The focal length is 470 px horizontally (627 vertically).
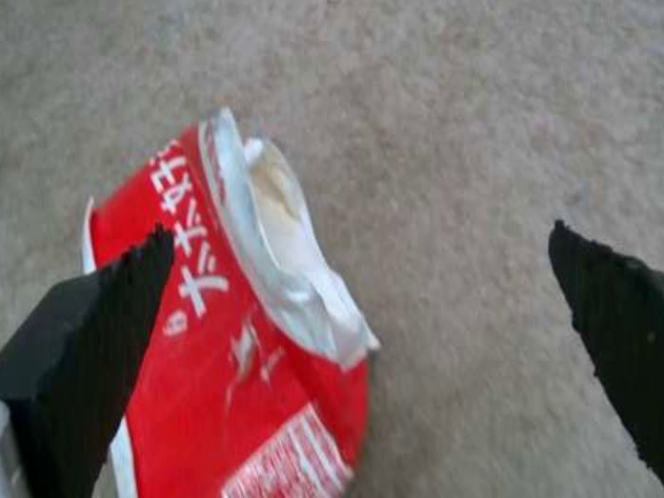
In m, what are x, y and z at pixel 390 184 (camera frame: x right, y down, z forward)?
(0.030, -0.025, 0.238)

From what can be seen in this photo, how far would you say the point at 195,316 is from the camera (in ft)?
0.61

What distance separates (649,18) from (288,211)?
0.25 meters

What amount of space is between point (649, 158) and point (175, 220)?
23.3 centimetres

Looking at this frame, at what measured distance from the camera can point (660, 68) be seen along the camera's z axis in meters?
0.27

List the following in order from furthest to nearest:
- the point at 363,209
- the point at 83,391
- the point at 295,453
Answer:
the point at 363,209 → the point at 295,453 → the point at 83,391

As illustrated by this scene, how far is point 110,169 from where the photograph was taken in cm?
25.8

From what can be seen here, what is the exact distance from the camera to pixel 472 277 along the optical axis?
0.687 ft

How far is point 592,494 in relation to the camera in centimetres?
16.4

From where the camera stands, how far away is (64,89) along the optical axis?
295mm

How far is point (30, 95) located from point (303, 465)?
0.27 meters

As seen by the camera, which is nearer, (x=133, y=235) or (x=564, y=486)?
(x=564, y=486)

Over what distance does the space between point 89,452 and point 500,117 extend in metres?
0.24

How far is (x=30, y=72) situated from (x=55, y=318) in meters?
0.29

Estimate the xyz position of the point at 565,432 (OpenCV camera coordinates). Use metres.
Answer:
(0.088, 0.052, 0.175)

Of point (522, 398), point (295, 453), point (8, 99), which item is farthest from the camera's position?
point (8, 99)

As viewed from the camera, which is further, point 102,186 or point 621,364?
point 102,186

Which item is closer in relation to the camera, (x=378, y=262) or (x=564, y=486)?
(x=564, y=486)

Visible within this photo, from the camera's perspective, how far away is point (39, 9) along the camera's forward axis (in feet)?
1.12

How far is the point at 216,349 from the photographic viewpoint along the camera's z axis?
0.17 meters

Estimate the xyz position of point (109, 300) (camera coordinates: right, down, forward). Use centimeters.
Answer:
(-4.3, 0.7, 8.9)

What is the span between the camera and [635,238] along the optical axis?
21.3 centimetres

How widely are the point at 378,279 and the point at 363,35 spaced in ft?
0.47
